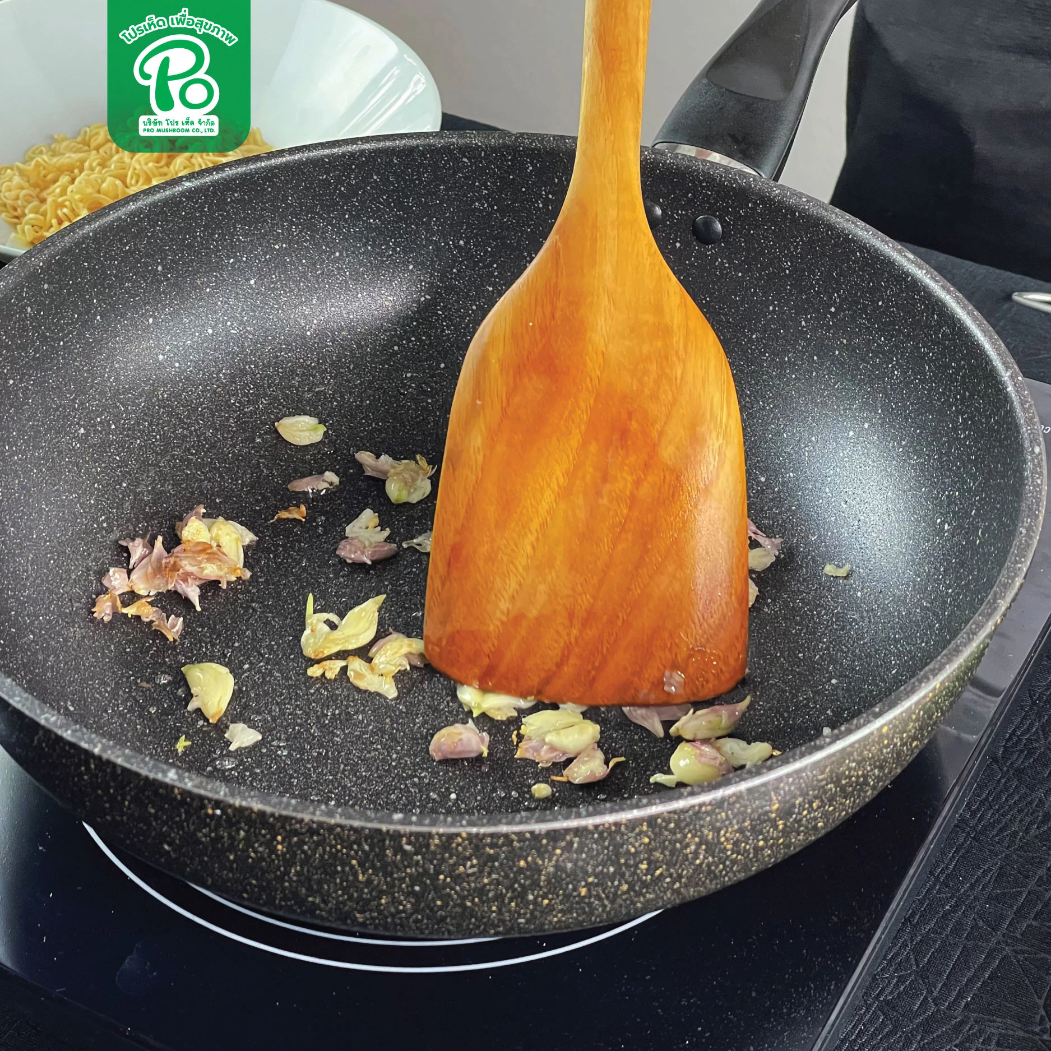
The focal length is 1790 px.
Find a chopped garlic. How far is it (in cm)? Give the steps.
Location: (709, 721)
Edge pixels: (672, 735), (750, 702)
Size in pixels = sqrt((750 - 672)^2 + (735 - 702)^2) = 85 px
Physical size ≈ 2.2 cm
Distance from the camera = focal length * physical size / size in pixels = 1790 * 2.2 / 85 = 46.3 cm
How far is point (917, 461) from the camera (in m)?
0.49
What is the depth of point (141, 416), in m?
0.51
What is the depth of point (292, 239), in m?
0.54
